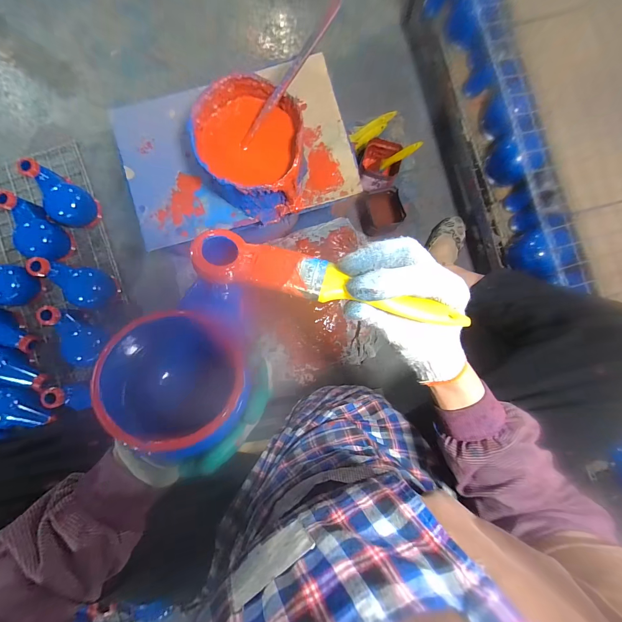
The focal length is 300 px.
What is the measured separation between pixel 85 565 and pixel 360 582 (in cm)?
22.3

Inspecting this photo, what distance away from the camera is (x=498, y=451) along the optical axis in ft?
0.892

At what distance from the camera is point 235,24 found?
2.570ft

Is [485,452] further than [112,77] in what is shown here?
No

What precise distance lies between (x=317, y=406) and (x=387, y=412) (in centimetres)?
11.5

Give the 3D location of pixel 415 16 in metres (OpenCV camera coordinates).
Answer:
(0.257, -0.723, 0.727)

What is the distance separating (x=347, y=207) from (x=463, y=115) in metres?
0.312

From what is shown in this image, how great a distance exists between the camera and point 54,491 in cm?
25.5

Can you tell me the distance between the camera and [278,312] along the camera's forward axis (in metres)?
0.691

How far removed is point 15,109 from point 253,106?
28.98 inches

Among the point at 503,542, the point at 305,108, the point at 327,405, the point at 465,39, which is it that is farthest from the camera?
the point at 465,39

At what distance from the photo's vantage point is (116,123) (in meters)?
0.495

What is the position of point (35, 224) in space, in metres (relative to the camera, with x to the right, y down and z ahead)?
(-0.623, -0.196, 0.669)

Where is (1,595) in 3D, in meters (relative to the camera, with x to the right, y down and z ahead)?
(-0.226, 0.207, 0.216)

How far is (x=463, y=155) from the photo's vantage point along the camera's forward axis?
2.175 ft

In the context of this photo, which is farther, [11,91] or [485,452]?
[11,91]

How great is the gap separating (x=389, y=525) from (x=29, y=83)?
3.864 feet

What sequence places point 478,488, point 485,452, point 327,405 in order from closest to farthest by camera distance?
point 485,452, point 478,488, point 327,405

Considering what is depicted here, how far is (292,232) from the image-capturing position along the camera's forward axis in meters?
0.725

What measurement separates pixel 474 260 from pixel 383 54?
1.900ft

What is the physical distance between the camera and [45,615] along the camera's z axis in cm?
22.9

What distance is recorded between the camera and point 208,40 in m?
0.784

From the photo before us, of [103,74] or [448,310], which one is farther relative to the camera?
[103,74]
